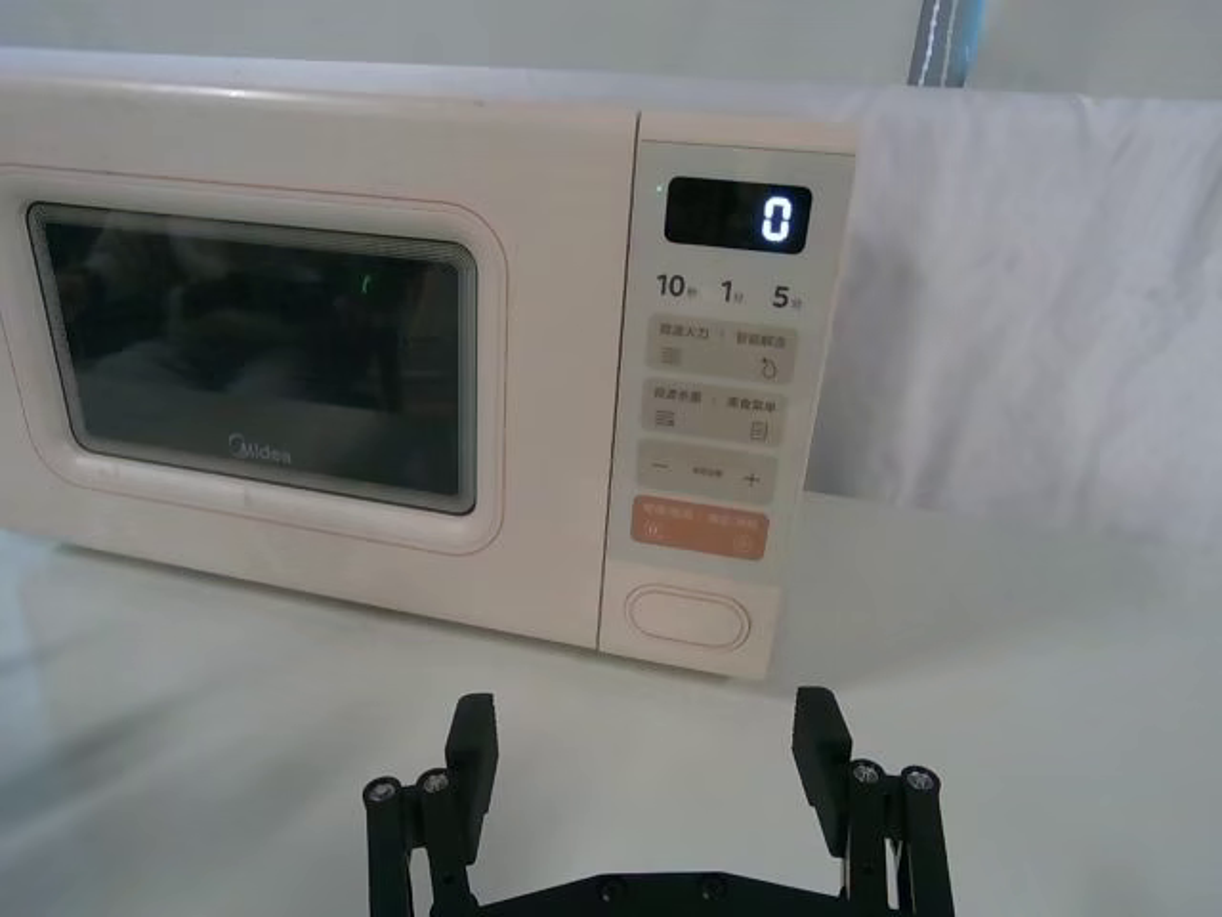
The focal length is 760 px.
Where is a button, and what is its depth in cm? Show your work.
Pixel: (692, 614)
Endpoints: (625, 607), (749, 628)
Span in the image = √((749 − 625)² + (628 − 607)²) = 126 px
Physical span ≈ 5.8 cm
Distance = focal length × physical span ÷ span in the image = 760 × 5.8 ÷ 126 = 35.0 cm
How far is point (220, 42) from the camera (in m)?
0.803
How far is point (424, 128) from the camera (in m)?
0.290
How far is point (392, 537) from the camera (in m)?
0.366
